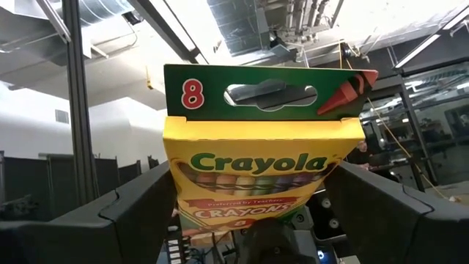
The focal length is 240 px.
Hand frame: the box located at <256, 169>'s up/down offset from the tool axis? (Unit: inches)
0.4 up
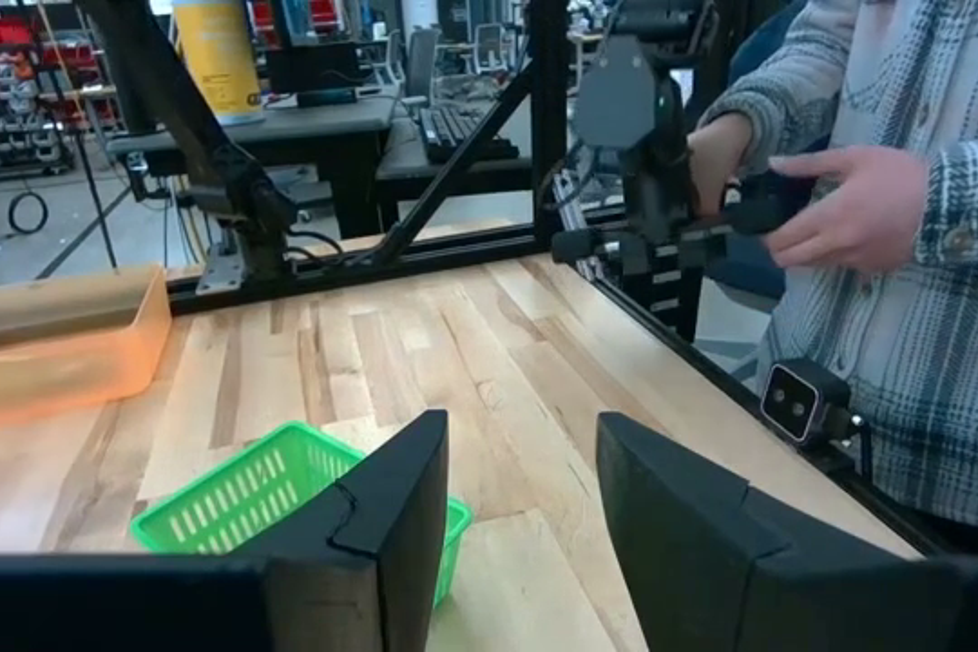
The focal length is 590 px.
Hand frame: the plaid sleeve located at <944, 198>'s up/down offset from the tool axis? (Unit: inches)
0.6 up
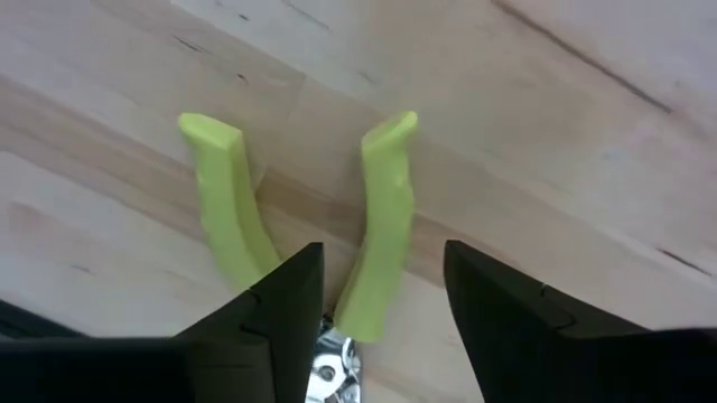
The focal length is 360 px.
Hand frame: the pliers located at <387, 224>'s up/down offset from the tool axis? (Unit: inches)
0.5 up
